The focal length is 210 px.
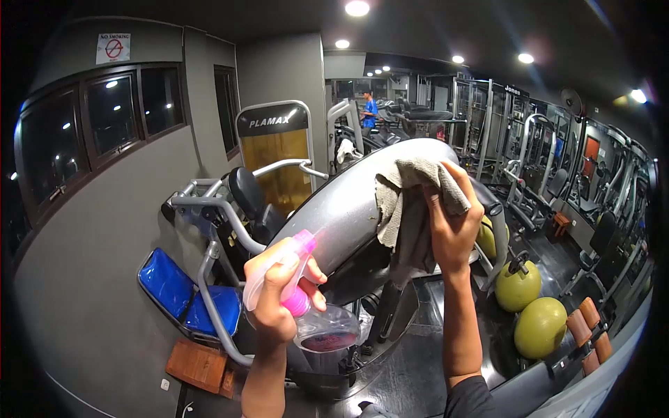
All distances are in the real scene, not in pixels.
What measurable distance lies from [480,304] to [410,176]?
79.99 inches

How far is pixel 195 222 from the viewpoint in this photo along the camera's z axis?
1.241 meters

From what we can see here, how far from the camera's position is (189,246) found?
4.724ft

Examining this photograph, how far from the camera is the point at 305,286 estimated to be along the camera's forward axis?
0.217 meters

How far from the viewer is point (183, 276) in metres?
1.149

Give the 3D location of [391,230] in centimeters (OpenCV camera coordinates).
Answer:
(6.7, 2.0, 24.3)

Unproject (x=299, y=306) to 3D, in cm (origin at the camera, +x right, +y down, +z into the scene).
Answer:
(-3.4, 8.9, 19.1)

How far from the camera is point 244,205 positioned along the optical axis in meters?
1.118

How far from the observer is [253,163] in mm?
1935

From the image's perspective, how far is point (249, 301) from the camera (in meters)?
0.162

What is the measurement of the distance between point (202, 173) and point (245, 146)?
47.4 cm

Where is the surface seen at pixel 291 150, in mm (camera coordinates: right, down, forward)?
(-348, -522, 1683)

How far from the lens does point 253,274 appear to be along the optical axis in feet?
0.554

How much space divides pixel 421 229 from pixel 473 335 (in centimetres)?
20.4

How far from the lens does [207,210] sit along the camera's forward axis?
1.096m
